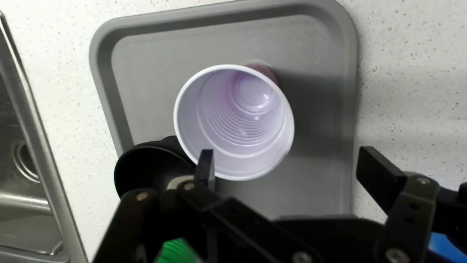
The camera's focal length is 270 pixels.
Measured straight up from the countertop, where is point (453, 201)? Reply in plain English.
Point (453, 201) is 0.196 m above the countertop.
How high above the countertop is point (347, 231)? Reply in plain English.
Relative to the countertop, the height of point (347, 231) is 0.228 m.
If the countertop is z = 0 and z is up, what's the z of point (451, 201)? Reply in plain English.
Measured up from the countertop, point (451, 201) is at 0.196 m.
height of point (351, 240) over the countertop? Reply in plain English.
Measured up from the countertop, point (351, 240) is at 0.232 m.
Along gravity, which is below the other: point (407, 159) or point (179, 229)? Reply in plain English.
Of point (407, 159) and point (179, 229), point (407, 159) is lower.
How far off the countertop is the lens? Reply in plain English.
The camera is 0.300 m above the countertop.
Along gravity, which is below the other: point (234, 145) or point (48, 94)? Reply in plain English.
The one that's lower is point (48, 94).
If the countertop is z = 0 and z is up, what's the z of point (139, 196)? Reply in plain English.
Relative to the countertop, the height of point (139, 196) is 0.225 m.
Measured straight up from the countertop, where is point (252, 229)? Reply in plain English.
Measured up from the countertop, point (252, 229) is at 0.238 m.
